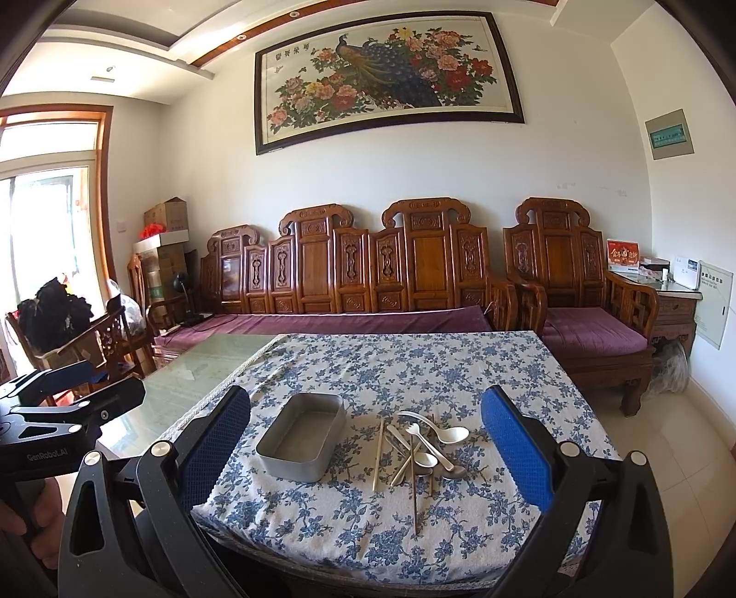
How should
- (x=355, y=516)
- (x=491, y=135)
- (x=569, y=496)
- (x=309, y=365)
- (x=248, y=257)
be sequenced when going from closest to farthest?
1. (x=569, y=496)
2. (x=355, y=516)
3. (x=309, y=365)
4. (x=491, y=135)
5. (x=248, y=257)

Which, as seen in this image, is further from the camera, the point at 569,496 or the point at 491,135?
the point at 491,135

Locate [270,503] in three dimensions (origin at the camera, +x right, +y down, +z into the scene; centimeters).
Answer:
(-15.7, 31.6, 36.5)

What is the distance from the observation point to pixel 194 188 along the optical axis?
1928 mm

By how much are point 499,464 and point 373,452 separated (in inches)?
9.18

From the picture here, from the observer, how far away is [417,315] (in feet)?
4.935

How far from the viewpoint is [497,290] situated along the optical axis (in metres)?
1.225

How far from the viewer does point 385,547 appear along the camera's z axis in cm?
28.7

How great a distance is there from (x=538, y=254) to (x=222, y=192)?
7.415 ft

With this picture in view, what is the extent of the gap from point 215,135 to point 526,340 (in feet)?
8.224

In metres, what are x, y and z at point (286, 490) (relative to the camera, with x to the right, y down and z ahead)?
(-0.136, 0.306, 0.399)

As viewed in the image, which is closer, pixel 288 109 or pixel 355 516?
pixel 355 516

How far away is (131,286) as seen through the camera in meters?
1.737

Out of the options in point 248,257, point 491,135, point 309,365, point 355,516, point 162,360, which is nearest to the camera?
point 355,516

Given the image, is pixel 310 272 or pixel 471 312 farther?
pixel 310 272

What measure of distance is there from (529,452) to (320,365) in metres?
0.808

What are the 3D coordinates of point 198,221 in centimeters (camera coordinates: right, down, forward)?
(-142.4, -75.8, 200.6)

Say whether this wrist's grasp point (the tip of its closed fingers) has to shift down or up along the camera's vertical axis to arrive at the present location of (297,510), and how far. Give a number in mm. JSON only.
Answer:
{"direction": "down", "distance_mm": 280}

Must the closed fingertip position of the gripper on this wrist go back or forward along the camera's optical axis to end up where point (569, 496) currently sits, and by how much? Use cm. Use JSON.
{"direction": "back", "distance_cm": 8.2}

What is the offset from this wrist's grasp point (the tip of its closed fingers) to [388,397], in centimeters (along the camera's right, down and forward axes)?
(5.0, 17.1, 52.7)

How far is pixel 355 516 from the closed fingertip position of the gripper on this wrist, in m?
0.351

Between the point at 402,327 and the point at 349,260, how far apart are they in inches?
22.91

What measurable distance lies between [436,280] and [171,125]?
2.793m

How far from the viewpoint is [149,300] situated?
166.2 centimetres

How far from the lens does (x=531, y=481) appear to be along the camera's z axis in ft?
0.219

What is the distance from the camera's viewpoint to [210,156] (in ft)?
5.937

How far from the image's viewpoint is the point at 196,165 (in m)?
1.862
